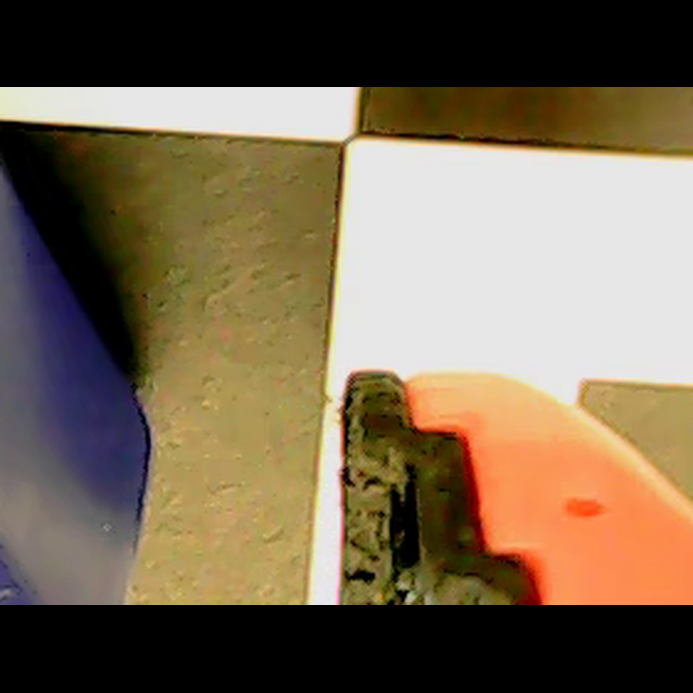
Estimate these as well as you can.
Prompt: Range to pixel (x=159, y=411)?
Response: 10.6 cm

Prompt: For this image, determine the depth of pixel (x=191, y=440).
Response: 10.7 cm

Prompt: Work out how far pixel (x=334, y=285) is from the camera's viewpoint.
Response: 10.2 cm

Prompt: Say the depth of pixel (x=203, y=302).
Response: 10.3 cm

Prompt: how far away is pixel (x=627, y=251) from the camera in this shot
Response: 10.1 cm

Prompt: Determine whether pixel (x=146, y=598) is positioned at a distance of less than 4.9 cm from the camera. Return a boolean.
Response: false

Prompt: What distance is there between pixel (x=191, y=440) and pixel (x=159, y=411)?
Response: 0.3 cm

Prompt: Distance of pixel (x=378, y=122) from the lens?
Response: 9.8 cm

